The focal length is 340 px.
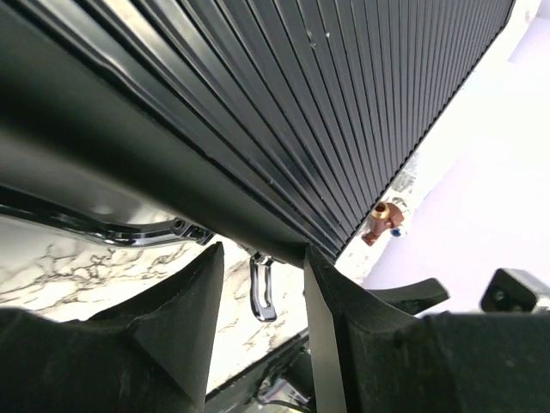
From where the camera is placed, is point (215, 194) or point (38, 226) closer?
point (215, 194)

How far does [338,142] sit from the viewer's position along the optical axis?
12.1cm

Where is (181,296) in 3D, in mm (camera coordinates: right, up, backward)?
(-25, -22, -88)

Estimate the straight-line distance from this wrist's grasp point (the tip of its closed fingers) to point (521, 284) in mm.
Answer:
214

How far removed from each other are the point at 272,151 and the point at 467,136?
0.57 m

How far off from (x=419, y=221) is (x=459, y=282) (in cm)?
15.8

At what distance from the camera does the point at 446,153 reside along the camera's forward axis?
0.49 m

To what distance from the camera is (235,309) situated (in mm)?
300

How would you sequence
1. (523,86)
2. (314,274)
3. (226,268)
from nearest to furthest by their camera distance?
1. (314,274)
2. (226,268)
3. (523,86)

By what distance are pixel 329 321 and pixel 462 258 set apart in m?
0.79

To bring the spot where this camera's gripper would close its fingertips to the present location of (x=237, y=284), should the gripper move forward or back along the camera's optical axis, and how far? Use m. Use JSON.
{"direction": "forward", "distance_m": 0.125}

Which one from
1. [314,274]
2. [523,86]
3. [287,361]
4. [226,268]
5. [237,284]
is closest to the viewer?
[314,274]

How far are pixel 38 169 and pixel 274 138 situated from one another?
0.246 feet

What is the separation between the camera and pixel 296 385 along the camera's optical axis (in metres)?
0.59

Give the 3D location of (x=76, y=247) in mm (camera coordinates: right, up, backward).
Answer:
(-81, -15, -135)

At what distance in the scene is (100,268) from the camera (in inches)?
5.95

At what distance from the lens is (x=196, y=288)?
9.6 centimetres

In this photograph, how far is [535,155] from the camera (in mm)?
683

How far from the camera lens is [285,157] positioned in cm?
10.2

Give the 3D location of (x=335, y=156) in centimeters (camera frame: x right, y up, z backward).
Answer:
(2.2, 2.0, -12.5)

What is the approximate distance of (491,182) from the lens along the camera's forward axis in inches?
28.27

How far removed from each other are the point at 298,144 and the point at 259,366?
0.44 metres

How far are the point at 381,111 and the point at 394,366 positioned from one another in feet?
0.37

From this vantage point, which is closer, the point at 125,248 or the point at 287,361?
the point at 125,248

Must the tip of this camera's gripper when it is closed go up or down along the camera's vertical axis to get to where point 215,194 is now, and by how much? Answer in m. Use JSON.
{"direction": "up", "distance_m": 0.022}

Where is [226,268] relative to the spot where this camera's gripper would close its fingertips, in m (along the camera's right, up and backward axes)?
(-0.031, -0.024, -0.096)

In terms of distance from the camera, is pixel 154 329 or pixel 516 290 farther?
pixel 516 290
